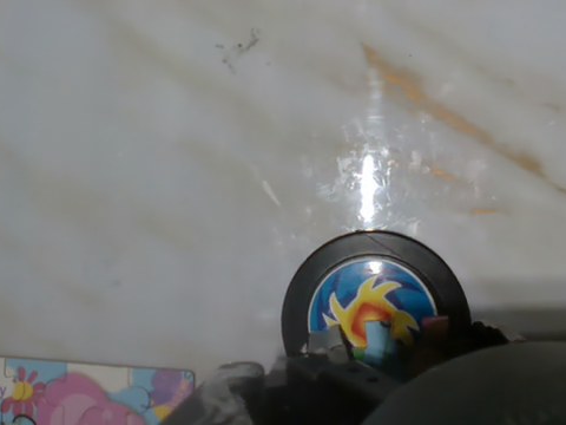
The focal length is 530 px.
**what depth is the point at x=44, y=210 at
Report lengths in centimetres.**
26.3

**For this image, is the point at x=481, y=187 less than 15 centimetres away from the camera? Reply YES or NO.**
NO.

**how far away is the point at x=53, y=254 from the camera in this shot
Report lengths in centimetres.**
26.1

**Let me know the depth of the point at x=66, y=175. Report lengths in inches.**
10.3

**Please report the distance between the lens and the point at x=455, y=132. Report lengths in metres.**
0.230

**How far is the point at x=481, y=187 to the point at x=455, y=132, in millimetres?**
26

